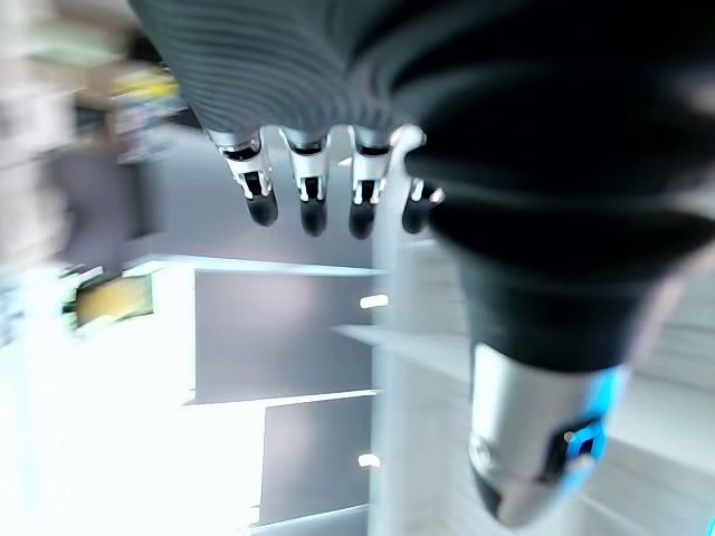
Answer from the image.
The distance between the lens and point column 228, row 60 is 2.4 inches.
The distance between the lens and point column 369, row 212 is 7.9 inches.
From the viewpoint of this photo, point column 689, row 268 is 1.9 inches away.
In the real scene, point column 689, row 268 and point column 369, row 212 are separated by 6.4 inches, point to point.
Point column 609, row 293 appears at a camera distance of 1.9 inches.
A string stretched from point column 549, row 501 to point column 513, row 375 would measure 1.4 inches.
